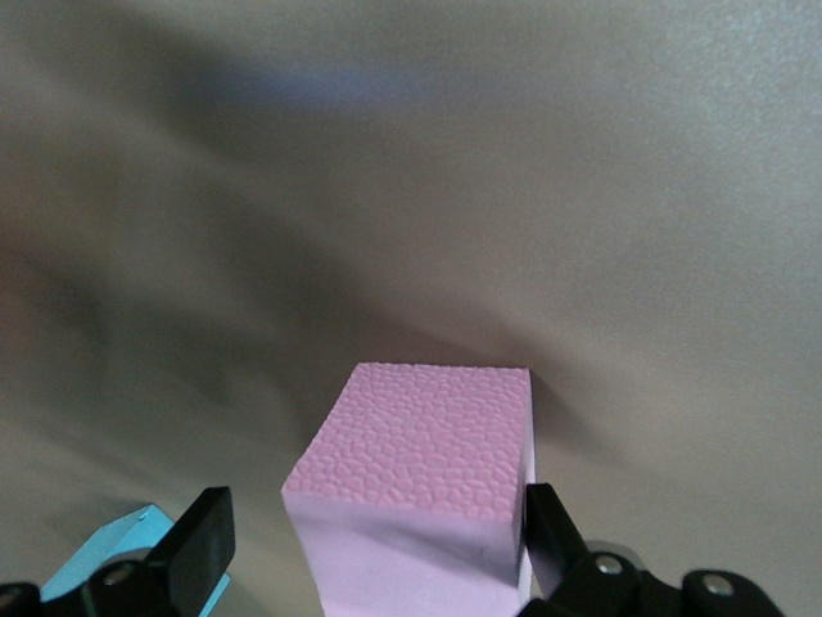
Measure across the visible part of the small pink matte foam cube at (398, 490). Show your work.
Physical size ≈ 6.0 cm
Edges: (283, 490), (523, 490)
Apparent size = 523 - 283 = 240 px
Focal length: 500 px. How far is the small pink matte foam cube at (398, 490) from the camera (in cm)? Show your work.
Distance from the camera = focal length × physical size / apparent size = 500 × 6.0 / 240 = 12.5 cm
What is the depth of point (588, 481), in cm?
17.3
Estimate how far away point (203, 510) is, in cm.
13.1
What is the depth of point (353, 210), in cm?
14.8
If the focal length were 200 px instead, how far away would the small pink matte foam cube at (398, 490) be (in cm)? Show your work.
Distance from the camera = focal length × physical size / apparent size = 200 × 6.0 / 240 = 5.0 cm
